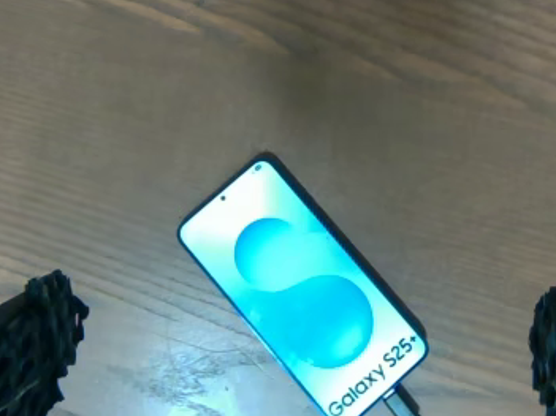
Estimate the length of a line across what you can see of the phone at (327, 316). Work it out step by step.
True span ~ 15.7 cm
Opposite edges: (219, 189), (389, 389)
Span in pixels = sqrt((389 - 219)**2 + (389 - 189)**2) = 262 px
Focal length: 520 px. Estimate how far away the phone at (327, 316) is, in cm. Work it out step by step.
Distance from the camera = focal length * true span / span in pixels = 520 * 15.7 / 262 = 31.2 cm
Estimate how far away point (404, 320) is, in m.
0.309
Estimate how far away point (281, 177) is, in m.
0.318
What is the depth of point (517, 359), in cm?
31.5
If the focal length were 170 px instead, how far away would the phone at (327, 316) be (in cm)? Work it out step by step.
Distance from the camera = focal length * true span / span in pixels = 170 * 15.7 / 262 = 10.2 cm
